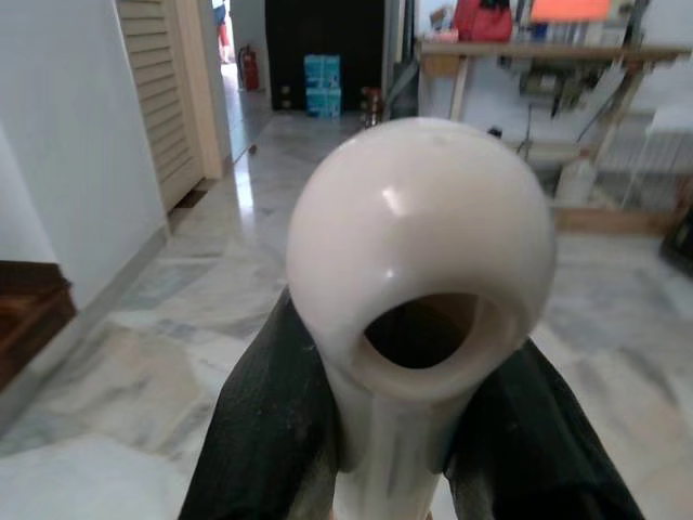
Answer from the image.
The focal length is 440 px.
the spot at x=51, y=443 further than 1.2 metres from cam
No.

How far into the scene is the spot at x=131, y=468, counting from the camera in m?
~0.851 metres.

Which is further off, the spot at x=138, y=389 or the spot at x=382, y=496?
The spot at x=138, y=389.

Which of these is closer to the viewer: the spot at x=17, y=103 or the spot at x=452, y=417?
The spot at x=452, y=417.

